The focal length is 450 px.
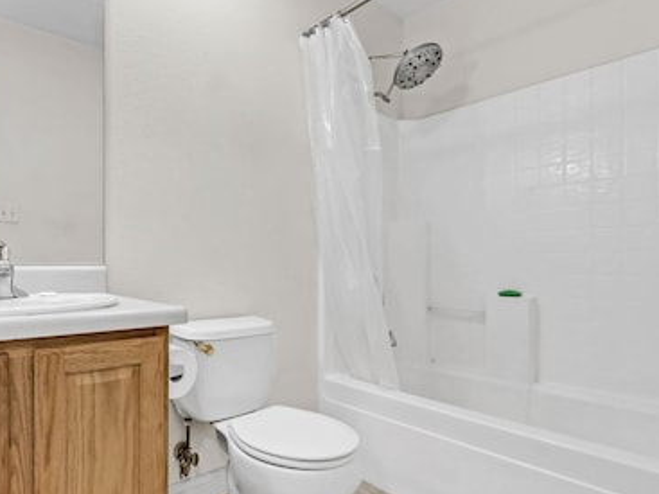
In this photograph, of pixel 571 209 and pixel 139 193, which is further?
pixel 571 209

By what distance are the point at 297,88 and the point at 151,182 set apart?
885 mm

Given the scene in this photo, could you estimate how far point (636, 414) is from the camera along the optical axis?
2.02 metres

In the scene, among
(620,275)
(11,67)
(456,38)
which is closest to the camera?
(11,67)

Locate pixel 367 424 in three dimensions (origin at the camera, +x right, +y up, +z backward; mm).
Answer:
(138, -752, -1930)

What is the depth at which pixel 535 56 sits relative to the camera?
2.39 metres

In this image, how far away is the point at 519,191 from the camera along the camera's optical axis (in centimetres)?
241

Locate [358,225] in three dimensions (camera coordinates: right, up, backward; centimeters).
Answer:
(10, 9, -193)

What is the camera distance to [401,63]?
7.54 feet

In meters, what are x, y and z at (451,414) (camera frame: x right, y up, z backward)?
(0.41, -0.60, -1.70)

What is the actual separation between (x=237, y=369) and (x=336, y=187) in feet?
2.84

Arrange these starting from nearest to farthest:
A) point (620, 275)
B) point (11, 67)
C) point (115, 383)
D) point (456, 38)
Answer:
point (115, 383), point (11, 67), point (620, 275), point (456, 38)

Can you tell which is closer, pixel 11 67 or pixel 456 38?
pixel 11 67

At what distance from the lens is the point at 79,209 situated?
134 centimetres

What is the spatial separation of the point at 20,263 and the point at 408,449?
155 centimetres

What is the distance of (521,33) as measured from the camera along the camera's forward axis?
2.43 m

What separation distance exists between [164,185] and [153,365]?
848 millimetres

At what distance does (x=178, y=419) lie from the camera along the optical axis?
156 cm

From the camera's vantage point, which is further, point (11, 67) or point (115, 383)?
point (11, 67)

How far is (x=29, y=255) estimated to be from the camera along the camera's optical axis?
1.23 m

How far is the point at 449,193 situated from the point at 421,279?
493 millimetres

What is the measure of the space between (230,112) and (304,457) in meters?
1.32

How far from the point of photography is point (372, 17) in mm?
2572
